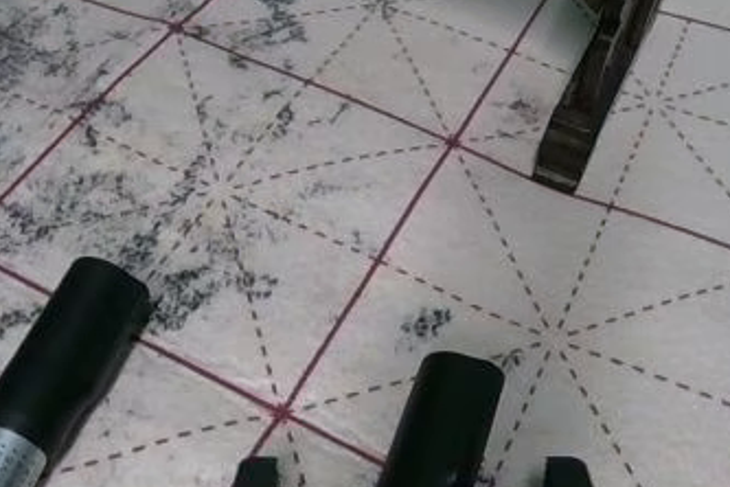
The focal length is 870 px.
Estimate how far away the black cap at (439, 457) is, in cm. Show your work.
Real span ≈ 1.8 cm
Opposite edges: (394, 441), (476, 470)
Span in the image = √((476 - 394)² + (470 - 441)²) = 87 px
Depth = focal length · real span / span in the image = 870 · 1.8 / 87 = 18.0 cm
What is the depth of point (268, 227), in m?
0.234
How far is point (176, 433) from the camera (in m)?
0.195
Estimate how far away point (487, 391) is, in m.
0.185
